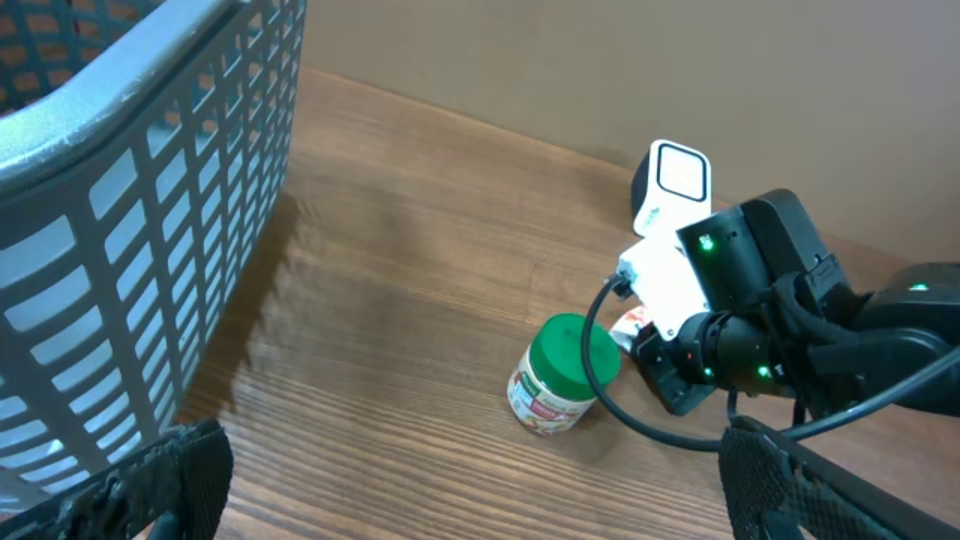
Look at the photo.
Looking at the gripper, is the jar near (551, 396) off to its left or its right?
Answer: right
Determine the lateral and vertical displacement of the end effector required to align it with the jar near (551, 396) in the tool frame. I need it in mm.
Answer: 53 to the right, then 175 down
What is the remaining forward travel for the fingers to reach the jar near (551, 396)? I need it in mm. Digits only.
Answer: 217
